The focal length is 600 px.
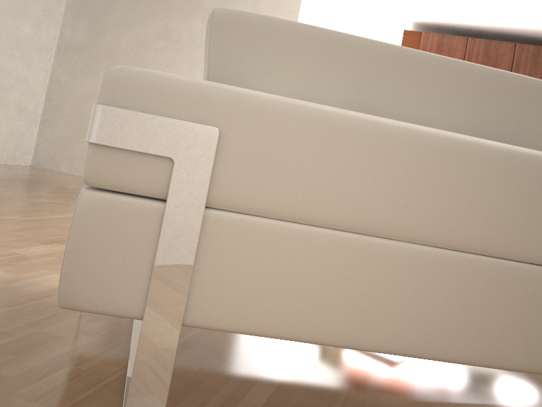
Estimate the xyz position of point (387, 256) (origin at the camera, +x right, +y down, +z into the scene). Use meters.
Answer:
(0.20, 0.09, 1.03)

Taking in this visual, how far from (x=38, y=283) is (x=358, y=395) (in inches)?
38.1

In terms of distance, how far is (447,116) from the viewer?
1.18m

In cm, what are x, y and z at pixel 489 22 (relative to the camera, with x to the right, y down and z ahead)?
(282, -232, 745)

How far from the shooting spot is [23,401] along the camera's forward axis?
1037mm

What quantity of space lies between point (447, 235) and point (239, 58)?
1.60 ft

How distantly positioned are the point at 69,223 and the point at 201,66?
3073mm

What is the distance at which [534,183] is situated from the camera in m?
1.07

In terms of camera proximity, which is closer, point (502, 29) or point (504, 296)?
point (504, 296)

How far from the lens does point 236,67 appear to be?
1091mm

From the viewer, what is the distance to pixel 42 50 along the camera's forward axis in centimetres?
584

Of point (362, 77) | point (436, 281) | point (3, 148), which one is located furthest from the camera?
point (3, 148)

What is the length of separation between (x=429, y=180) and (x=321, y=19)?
576 cm

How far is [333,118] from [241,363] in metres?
0.70

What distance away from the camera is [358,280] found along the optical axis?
40.2 inches

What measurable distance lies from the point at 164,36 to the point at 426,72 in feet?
16.3

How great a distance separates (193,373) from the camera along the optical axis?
1.31 m

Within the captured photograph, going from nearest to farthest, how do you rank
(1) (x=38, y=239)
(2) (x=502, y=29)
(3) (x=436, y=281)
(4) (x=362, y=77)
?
1. (3) (x=436, y=281)
2. (4) (x=362, y=77)
3. (1) (x=38, y=239)
4. (2) (x=502, y=29)

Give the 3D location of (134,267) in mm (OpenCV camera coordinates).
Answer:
(-213, 98, 948)

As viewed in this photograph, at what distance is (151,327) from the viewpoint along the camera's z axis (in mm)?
957

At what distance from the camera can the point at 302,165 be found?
98cm

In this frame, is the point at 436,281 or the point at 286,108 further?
the point at 436,281

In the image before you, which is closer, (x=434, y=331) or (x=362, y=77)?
(x=434, y=331)
